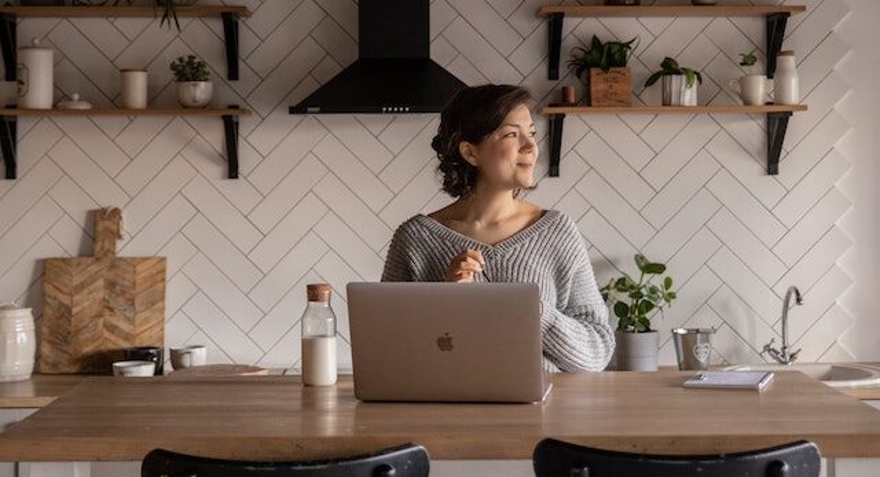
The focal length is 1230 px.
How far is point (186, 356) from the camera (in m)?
4.023
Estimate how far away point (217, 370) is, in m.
3.994
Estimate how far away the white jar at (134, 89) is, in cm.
405.5
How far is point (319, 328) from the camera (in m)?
2.418
